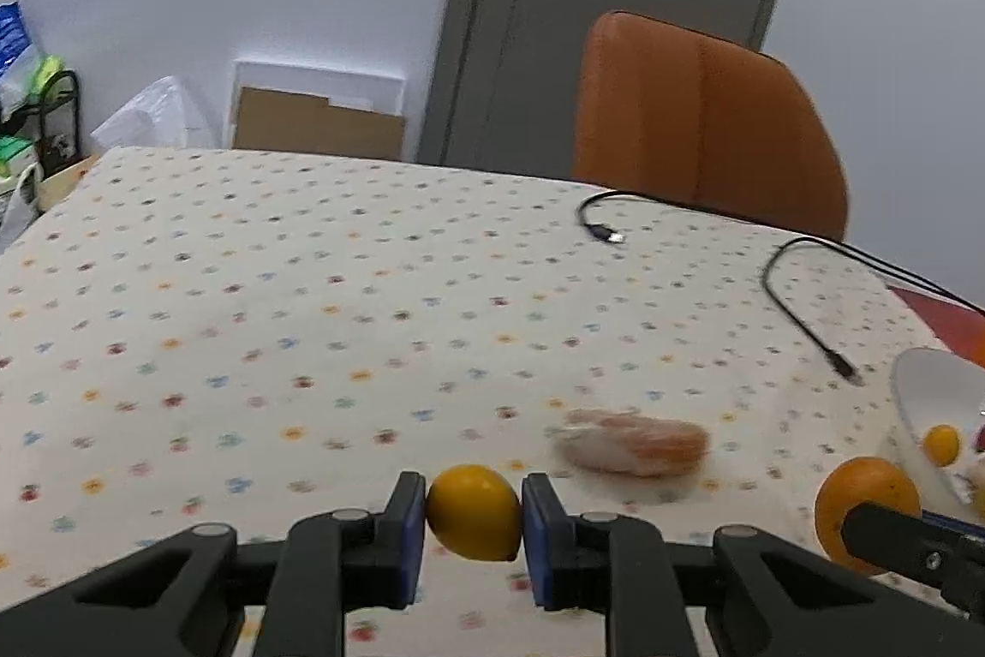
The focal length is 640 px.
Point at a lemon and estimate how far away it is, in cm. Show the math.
Position in the image: (474, 513)
Edges: (474, 465), (474, 560)
Size in the image = 560 - 465 = 95 px
True size: about 2.2 cm
Distance = focal length * true size / size in the image = 640 * 2.2 / 95 = 14.8 cm
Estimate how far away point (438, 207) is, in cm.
45.1
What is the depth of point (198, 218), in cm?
37.5
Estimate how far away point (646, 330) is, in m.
0.367
